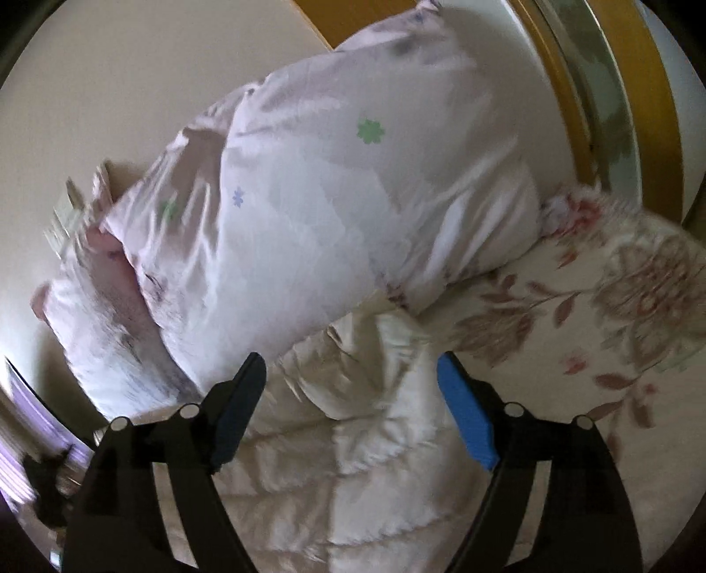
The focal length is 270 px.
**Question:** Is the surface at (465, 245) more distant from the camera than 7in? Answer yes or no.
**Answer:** yes

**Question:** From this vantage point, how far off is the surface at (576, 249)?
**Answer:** Somewhere near 8.4in.

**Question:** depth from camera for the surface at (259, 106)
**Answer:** That's 8.3in.

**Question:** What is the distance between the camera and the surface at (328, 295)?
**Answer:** Looks like 9.4in.

